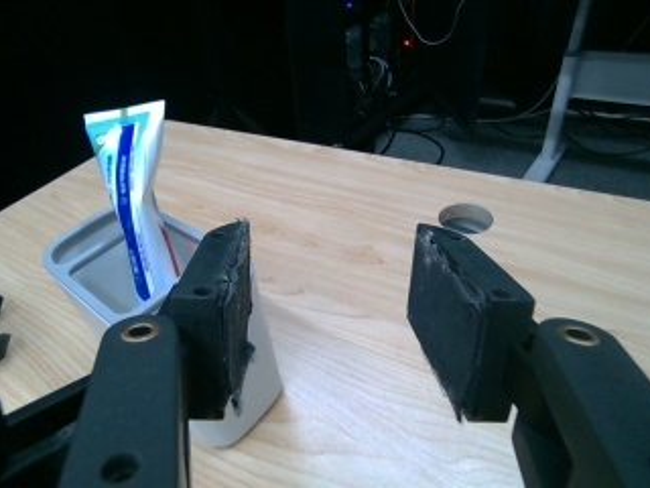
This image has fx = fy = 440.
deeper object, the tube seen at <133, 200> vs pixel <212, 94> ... Pixel <212, 94>
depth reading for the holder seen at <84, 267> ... 27.1 cm
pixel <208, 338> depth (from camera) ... 7.5 cm
